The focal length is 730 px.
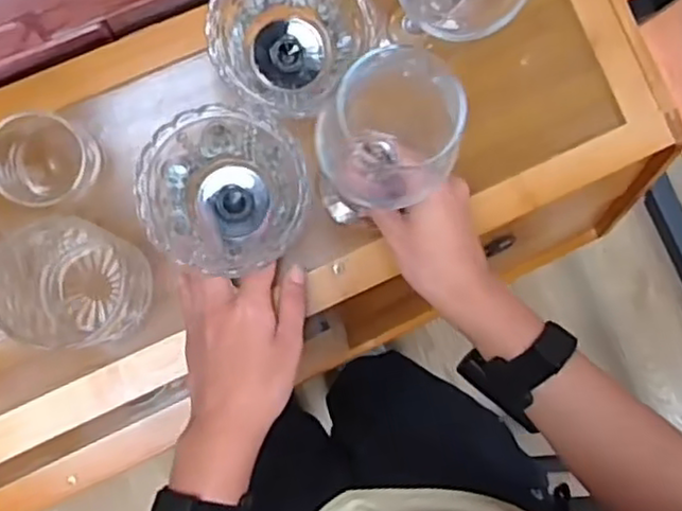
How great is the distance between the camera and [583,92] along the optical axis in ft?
1.757

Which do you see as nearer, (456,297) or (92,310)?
(456,297)

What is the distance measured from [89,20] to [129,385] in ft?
0.800

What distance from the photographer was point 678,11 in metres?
1.544

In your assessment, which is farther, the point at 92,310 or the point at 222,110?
the point at 92,310

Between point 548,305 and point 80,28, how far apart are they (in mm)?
1113

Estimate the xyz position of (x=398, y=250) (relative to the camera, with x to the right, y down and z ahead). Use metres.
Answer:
(0.036, -0.003, 0.453)

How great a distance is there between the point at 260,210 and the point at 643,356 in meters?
1.153

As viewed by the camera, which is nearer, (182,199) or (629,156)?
(182,199)

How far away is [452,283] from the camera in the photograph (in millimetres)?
444

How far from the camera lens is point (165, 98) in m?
0.509

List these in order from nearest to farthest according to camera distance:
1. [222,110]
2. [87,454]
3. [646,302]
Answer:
[222,110], [87,454], [646,302]

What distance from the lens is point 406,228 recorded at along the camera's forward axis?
449 millimetres

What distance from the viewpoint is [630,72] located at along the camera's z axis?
52.8cm

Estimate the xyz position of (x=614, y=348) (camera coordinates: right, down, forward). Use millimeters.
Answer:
(535, 181, 1411)

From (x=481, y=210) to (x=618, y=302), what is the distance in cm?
98.9

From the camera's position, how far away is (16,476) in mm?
660

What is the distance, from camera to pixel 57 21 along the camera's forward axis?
0.461m

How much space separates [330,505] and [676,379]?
1128 mm

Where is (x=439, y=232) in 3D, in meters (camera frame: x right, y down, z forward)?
(0.061, -0.014, 0.443)

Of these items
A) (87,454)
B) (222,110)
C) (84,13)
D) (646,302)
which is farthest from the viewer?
(646,302)

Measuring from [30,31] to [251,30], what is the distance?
13.8cm

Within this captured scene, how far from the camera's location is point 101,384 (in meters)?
0.496
